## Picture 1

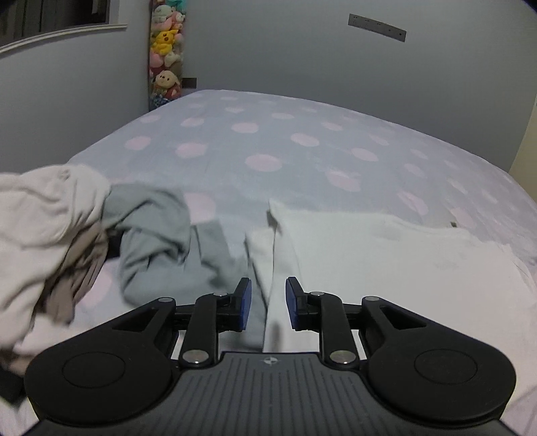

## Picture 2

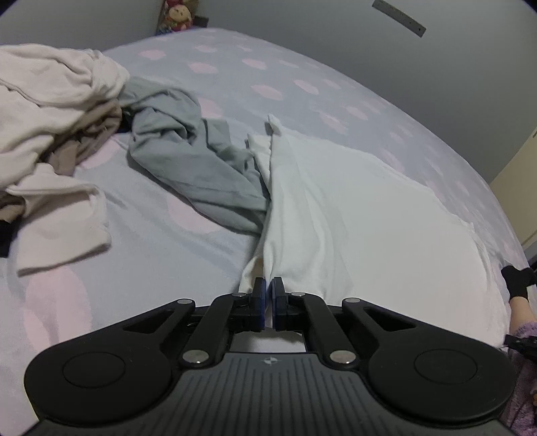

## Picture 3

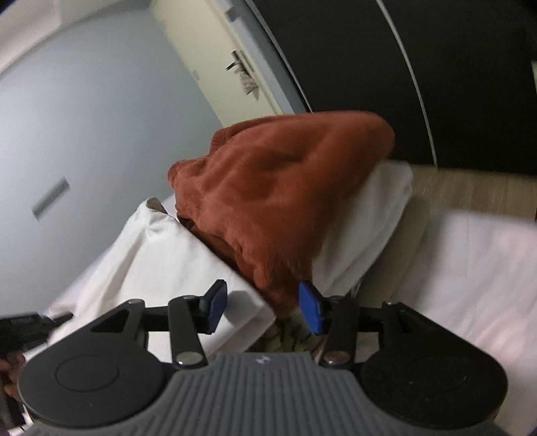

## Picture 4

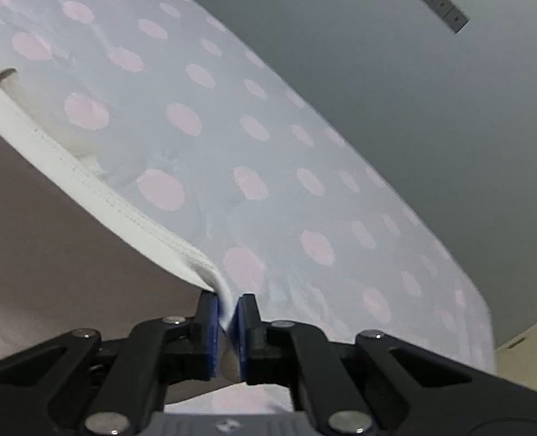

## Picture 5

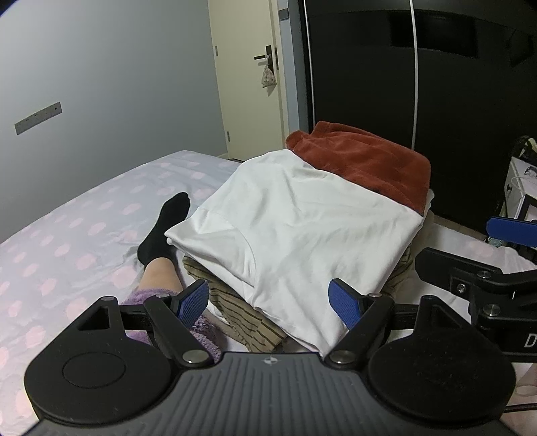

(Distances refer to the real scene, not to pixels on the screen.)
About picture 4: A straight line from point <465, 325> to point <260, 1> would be 156.9 centimetres long.
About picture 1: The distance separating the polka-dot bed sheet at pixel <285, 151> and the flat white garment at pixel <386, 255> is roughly 30.3 centimetres.
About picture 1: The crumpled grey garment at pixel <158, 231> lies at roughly 25.9 centimetres from the camera.
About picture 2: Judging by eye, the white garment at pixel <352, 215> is 29.4 centimetres from the camera.
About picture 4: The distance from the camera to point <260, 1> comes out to 169.2 centimetres.
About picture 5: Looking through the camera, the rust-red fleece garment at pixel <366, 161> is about 43.8 centimetres away.
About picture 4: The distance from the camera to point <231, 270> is 48.6 centimetres.
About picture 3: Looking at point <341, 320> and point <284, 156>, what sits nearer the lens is point <341, 320>.
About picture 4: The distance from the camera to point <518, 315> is 187.6 centimetres.
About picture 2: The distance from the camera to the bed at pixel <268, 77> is 51.3 centimetres.
